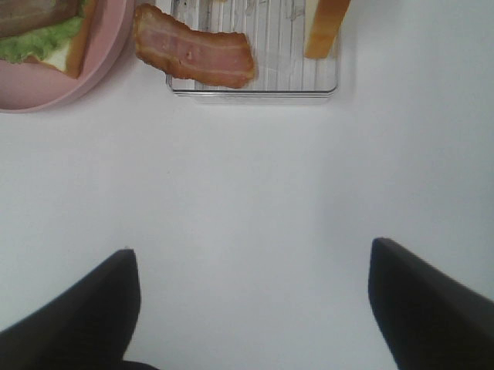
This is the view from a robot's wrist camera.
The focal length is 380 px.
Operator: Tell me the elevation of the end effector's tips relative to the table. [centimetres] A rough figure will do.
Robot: approx. 20 cm
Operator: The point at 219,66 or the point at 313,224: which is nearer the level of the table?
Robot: the point at 313,224
